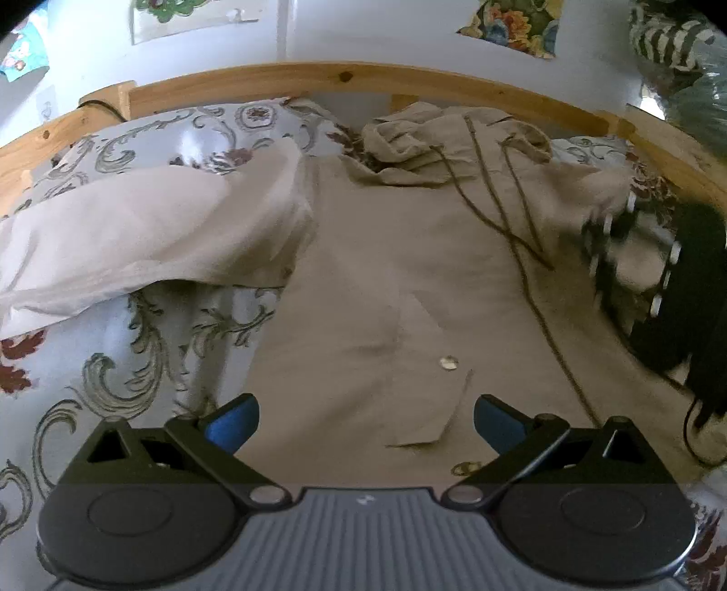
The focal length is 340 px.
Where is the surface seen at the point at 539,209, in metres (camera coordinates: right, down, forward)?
(0.246, -0.150, 0.425)

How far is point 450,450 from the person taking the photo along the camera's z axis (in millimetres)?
216

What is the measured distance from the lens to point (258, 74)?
1.460ft

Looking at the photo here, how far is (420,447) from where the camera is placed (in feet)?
0.713

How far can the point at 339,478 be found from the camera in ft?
0.641

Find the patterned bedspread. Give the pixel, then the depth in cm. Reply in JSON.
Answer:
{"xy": [150, 346], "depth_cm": 22.7}

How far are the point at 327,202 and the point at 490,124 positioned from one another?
0.360 meters

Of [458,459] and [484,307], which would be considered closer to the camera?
[458,459]

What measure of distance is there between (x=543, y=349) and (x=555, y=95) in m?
0.645

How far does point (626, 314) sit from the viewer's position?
0.194 m

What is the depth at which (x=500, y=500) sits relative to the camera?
5.7cm

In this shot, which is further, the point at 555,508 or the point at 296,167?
the point at 296,167

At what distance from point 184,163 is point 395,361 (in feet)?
1.085

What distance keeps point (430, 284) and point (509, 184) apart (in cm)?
24.3

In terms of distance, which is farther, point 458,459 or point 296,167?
point 296,167

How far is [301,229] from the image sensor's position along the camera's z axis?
352 mm

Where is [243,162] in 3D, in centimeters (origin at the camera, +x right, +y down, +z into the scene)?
(-16.4, -20.1, 39.4)

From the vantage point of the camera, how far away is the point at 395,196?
436 millimetres
